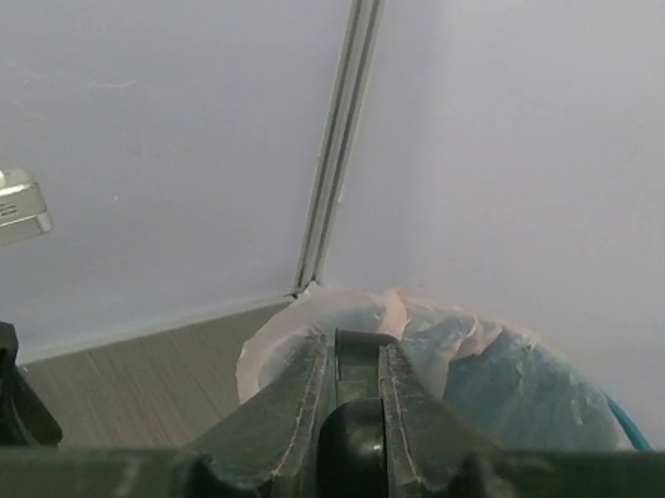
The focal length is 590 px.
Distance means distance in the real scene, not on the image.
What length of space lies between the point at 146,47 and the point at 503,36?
0.375m

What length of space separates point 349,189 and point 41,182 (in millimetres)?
397

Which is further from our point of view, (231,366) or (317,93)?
(317,93)

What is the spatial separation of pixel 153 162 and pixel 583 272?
499 millimetres

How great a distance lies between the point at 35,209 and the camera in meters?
0.267

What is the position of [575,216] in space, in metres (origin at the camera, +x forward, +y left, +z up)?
(0.578, -0.244, 0.032)

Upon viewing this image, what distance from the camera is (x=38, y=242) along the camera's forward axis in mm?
685

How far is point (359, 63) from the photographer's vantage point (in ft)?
2.558

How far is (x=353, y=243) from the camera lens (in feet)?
2.864

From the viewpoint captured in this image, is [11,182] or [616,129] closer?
[11,182]

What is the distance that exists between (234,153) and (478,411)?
0.481 meters

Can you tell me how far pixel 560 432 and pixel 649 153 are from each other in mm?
275

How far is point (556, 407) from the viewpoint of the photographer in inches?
15.55

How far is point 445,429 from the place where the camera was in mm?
84

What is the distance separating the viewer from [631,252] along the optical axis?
0.537m

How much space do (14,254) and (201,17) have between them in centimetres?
33.6

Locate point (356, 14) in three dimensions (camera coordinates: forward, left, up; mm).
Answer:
(749, -31, 293)

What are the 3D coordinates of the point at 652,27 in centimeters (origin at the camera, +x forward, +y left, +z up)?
(49.5, -27.3, 18.9)

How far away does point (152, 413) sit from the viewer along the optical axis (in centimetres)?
64.1

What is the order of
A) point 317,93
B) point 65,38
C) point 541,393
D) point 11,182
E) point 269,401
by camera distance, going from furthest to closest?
point 317,93
point 65,38
point 541,393
point 11,182
point 269,401

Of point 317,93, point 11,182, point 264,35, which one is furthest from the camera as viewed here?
point 317,93

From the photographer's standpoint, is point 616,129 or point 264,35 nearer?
point 616,129

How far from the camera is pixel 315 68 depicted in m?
0.771
